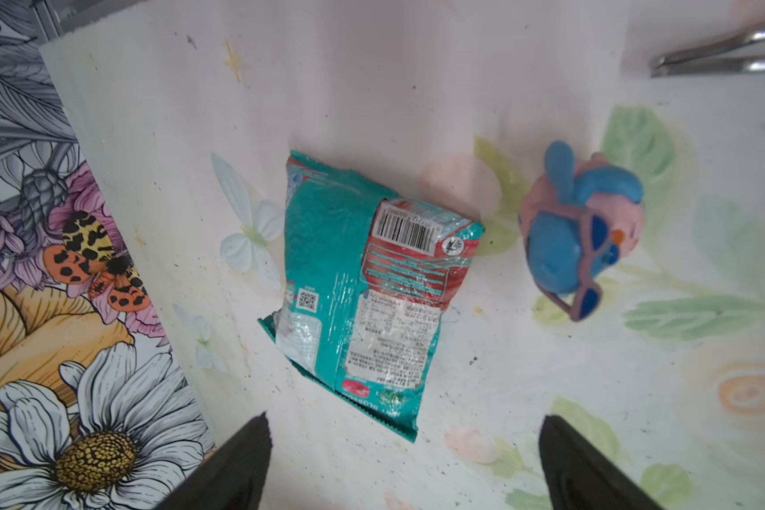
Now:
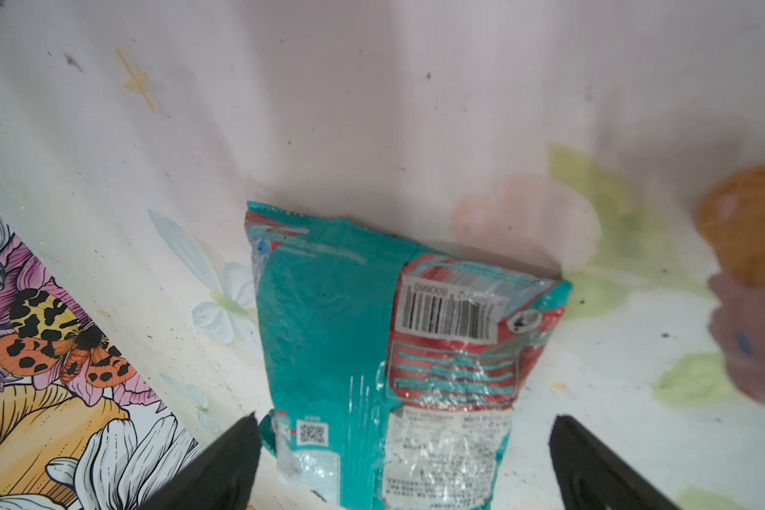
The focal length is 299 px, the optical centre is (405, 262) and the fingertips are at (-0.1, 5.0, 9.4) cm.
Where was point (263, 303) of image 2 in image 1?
[290, 213]
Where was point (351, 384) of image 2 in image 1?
[338, 268]
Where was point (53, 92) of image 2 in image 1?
[170, 59]
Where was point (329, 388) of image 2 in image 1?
[324, 268]
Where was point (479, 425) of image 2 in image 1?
[416, 315]
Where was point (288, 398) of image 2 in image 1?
[297, 272]
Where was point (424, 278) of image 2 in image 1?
[394, 206]
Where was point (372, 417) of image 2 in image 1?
[348, 294]
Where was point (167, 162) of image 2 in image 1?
[238, 118]
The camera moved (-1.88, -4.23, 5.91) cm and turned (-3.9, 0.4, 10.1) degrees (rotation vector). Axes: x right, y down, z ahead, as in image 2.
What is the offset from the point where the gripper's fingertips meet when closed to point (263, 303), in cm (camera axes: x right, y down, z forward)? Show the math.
In image 1: (290, 213)
Lens distortion: small, but non-square pixels can throw off triangulation
Estimated depth ≈ 11.9 cm
Right of the camera = (x - centre x) * depth / focal length = (263 - 405) * 11.9 / 299 = -5.7 cm
Down from the camera = (y - centre y) * depth / focal length = (303 - 262) * 11.9 / 299 = 1.6 cm
From the fingertips = (right, down, depth) - fingertips = (-5.7, 1.6, 11.9) - (-0.1, 5.0, 9.4) = (-5.6, -3.4, 2.5) cm
Would the fingertips close on that exact spot? no
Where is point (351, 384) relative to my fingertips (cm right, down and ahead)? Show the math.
In image 1: (338, 268)
Lens distortion: small
Without the rotation = (338, 268) rotated by (3.9, -0.4, -10.1) degrees = (336, 260)
Parallax in y = 260 - 384 = -124 px
Pixels from centre = 260 - 262 = -2 px
Depth = (focal length * move down - pixels from centre * move ahead) / parallax = (299 * (-4.23) - (-2) * 5.91) / (-124) = (-1264.77 - (-11.82)) / (-124) = -1252.95 / (-124) = 10.1 cm
Right of the camera ≈ -1.8 cm
Down from the camera ≈ 3.8 cm
From the fingertips = (right, down, depth) - fingertips = (-1.8, 3.8, 10.1) - (-0.1, 5.0, 9.4) = (-1.7, -1.2, 0.7) cm
Would the fingertips close on that exact spot? maybe
